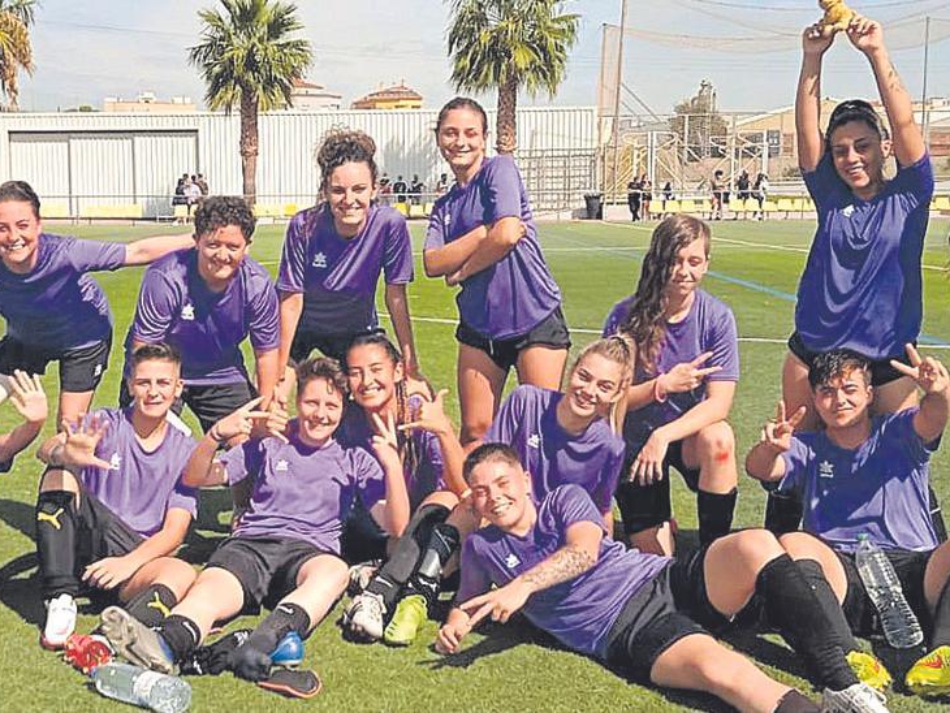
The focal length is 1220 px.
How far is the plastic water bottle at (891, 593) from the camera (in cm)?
416.8
